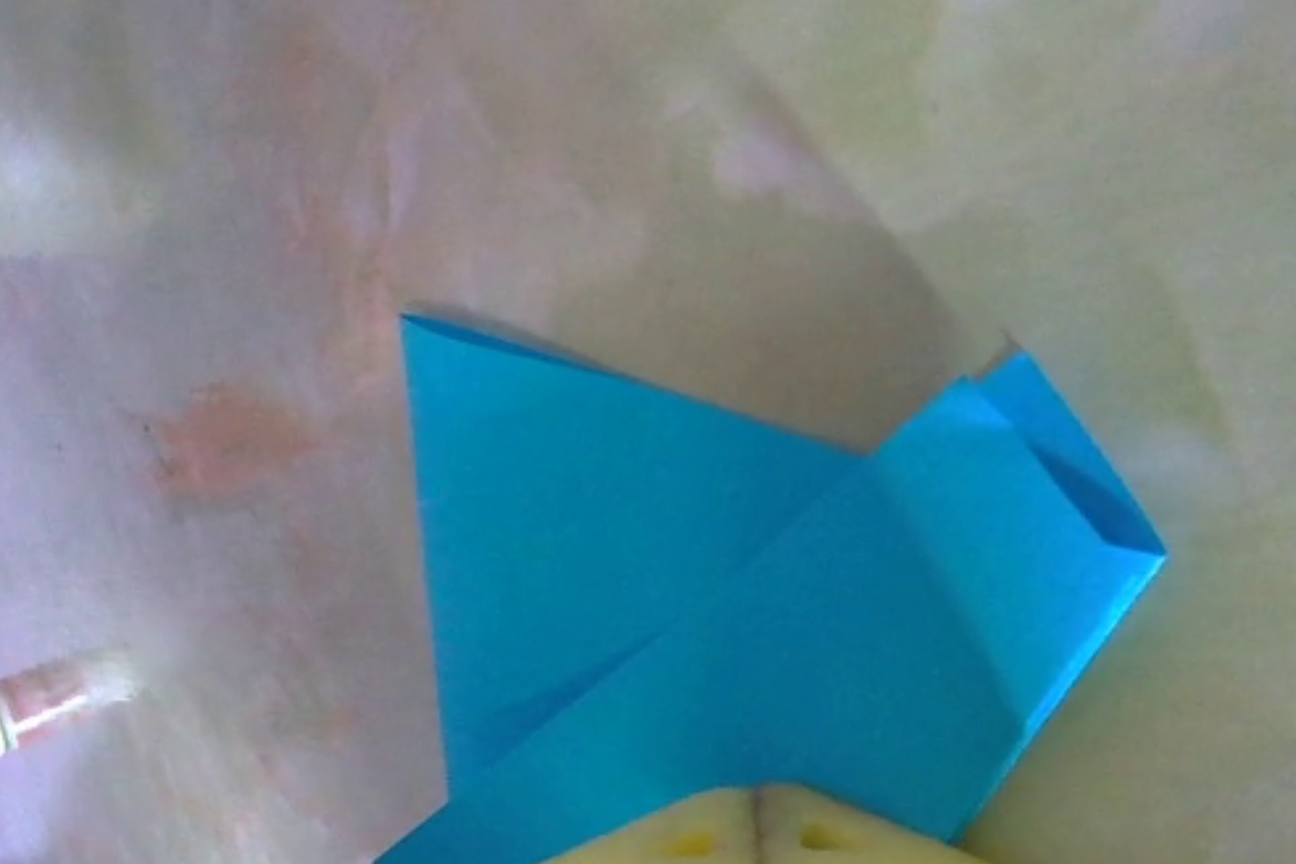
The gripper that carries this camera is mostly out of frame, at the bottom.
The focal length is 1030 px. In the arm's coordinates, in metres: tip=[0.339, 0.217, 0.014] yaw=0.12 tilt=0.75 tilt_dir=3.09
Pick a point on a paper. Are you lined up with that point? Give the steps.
Paper: pixel (688, 599)
Going straight down, the gripper lands at: (776, 824)
Gap right in the image ≈ -0.009 m
Gap up in the image ≈ 0.020 m
Image right, in the arm's axes = (cos(yaw), sin(yaw)) = (cos(0.12), sin(0.12)) = (0.993, 0.120)
Image up, in the arm's axes = (-sin(yaw), cos(yaw)) = (-0.120, 0.993)
Move = gap right × image right + gap up × image up = -0.009 × (0.993, 0.120) + 0.020 × (-0.120, 0.993) = (-0.011, 0.019) m
New position = tip + move = (0.339, 0.217) + (-0.011, 0.019) = (0.328, 0.236) m
Length of the move = √((-0.011)² + 0.019²) = 0.022 m
Lined up (within 0.02 m)? 0.022 ≥ 0.02, so no
